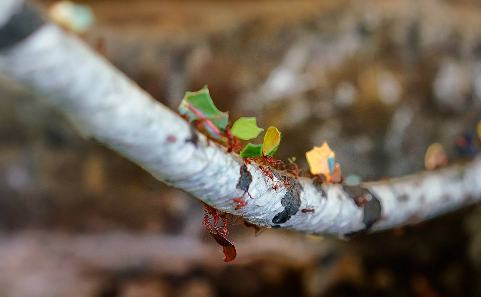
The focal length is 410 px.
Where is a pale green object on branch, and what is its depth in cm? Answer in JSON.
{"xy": [246, 128], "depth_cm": 11.9}
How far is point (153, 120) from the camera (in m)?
0.10
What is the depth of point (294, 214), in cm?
13.8
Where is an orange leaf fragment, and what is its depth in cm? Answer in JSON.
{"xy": [322, 161], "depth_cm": 15.4}
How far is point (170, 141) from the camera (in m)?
0.10
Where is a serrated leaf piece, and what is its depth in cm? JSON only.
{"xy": [203, 110], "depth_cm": 11.7}
